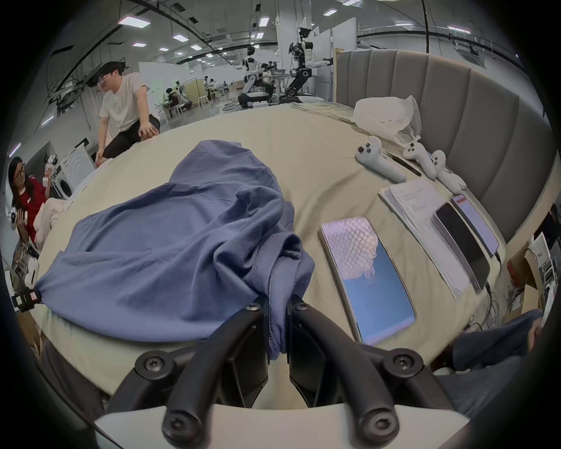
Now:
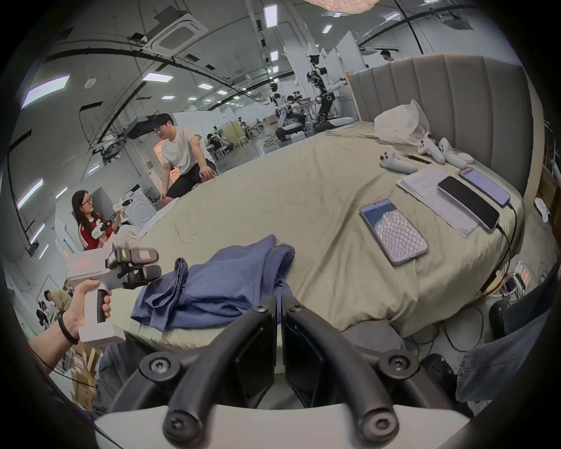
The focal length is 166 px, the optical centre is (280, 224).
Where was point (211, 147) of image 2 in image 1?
[168, 103]
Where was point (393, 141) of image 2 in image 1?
[374, 132]
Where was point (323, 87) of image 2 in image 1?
[302, 61]
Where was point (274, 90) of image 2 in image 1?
[250, 54]
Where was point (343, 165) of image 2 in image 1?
[305, 147]
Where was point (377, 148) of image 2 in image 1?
[353, 136]
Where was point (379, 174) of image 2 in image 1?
[355, 172]
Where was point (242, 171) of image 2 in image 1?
[181, 133]
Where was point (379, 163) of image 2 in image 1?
[355, 155]
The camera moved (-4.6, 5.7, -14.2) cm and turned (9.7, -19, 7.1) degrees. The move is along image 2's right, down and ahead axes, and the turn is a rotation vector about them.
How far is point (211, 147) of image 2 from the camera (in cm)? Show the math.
In image 1: (168, 103)
Lens distortion: too large to triangulate
Depth by eye ≈ 572.0 cm
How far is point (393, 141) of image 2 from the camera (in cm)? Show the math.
In image 1: (374, 132)
Lens distortion: too large to triangulate
Depth by eye ≈ 48.9 cm
